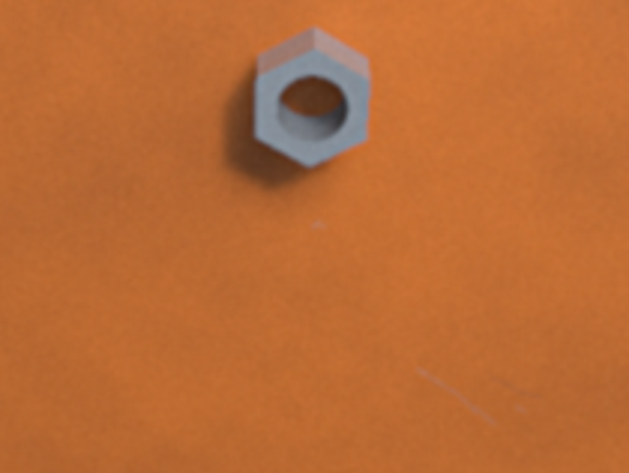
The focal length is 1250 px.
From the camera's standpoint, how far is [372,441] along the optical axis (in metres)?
0.266

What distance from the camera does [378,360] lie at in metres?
0.256

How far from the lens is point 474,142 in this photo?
0.231 meters

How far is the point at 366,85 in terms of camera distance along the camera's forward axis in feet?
0.701

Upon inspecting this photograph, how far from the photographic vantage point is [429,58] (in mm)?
222

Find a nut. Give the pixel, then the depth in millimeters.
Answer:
(324, 127), 223 millimeters

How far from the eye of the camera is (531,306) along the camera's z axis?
249 mm

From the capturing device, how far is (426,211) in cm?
23.8
